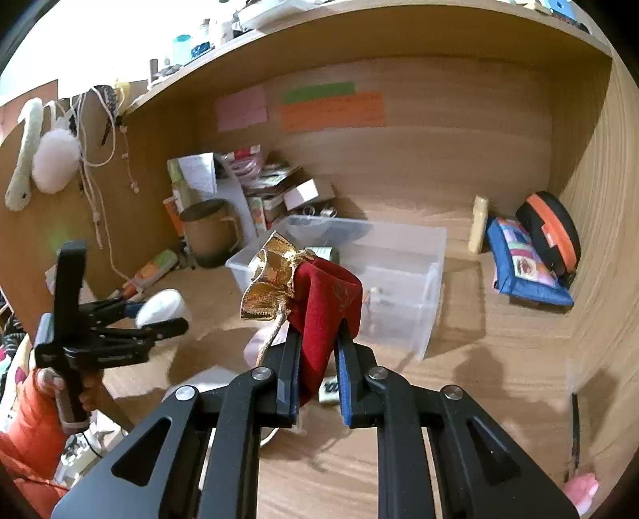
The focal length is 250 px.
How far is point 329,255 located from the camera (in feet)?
1.139

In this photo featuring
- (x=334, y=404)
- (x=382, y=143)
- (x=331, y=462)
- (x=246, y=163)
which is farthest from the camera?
(x=246, y=163)

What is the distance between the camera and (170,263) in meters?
0.460

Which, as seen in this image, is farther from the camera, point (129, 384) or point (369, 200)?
point (369, 200)

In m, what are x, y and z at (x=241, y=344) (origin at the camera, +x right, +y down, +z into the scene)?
(-0.091, 0.096, 0.282)

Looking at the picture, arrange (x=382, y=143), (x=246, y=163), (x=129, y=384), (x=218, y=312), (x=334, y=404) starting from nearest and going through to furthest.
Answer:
(x=334, y=404) → (x=129, y=384) → (x=218, y=312) → (x=382, y=143) → (x=246, y=163)

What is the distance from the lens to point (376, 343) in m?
0.258

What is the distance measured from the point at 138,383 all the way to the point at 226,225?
12.13 inches

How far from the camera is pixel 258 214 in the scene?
1.457 feet

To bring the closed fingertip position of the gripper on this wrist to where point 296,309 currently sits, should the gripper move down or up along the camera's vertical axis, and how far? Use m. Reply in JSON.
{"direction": "up", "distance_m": 0.019}

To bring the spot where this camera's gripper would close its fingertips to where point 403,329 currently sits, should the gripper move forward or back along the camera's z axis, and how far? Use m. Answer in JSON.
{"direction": "forward", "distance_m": 0.095}

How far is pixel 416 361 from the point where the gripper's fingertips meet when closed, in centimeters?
15.7

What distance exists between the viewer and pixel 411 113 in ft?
1.098

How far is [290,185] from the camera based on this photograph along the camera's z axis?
47.0cm

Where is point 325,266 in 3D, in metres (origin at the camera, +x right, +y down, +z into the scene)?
(0.005, 0.000, 0.112)

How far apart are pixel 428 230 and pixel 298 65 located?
0.346m

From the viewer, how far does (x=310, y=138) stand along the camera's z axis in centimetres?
43.5

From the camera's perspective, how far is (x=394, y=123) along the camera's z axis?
14.05 inches

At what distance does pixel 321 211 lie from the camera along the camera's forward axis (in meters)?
0.450

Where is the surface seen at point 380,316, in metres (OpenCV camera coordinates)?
(0.062, 0.048, 0.228)

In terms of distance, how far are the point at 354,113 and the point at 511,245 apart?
33.5 cm

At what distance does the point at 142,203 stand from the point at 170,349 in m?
0.337

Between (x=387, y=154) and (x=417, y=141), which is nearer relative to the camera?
(x=417, y=141)

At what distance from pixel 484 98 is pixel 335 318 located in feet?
1.400

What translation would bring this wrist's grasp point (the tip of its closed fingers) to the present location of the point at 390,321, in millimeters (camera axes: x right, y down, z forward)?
(71, 17, 96)

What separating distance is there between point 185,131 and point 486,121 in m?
0.645

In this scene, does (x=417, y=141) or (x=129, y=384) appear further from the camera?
(x=417, y=141)
